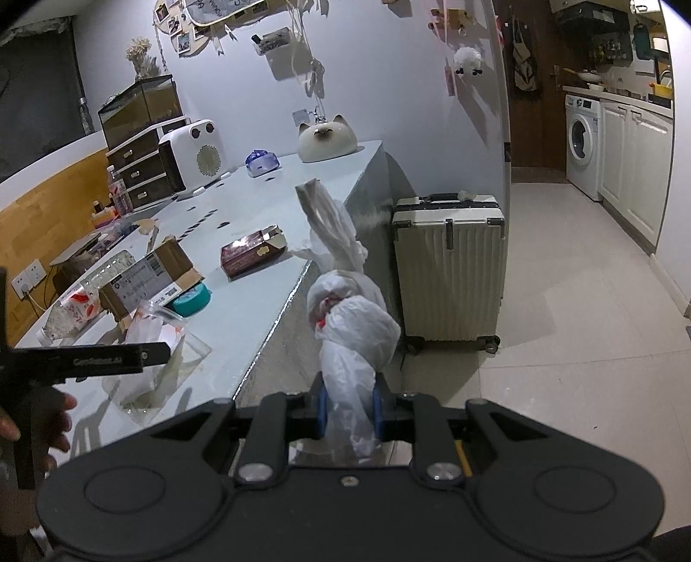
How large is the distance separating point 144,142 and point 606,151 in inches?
108.30

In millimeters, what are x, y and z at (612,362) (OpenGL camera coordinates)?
(1010, -242, -930)

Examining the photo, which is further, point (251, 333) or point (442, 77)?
point (442, 77)

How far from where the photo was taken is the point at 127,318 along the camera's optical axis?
0.333 metres

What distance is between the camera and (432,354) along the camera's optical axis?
1.202m

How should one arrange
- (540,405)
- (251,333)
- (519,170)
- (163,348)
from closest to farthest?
(163,348) → (251,333) → (540,405) → (519,170)

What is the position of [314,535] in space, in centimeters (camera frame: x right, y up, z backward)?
(-0.6, -3.7, -4.0)

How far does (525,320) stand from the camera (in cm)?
122.7

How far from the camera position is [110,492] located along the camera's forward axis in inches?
1.54

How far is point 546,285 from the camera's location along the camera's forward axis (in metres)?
1.366

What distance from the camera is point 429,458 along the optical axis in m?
0.061

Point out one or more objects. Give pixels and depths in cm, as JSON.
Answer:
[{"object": "white plastic bag", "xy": [354, 329], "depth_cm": 13.2}]

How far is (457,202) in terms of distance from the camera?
0.962m

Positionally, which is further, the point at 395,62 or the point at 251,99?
the point at 251,99

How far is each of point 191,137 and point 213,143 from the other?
10.2 cm

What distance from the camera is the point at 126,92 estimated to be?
785mm

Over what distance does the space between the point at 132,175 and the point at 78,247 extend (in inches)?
13.89

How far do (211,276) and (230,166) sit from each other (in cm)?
91.7
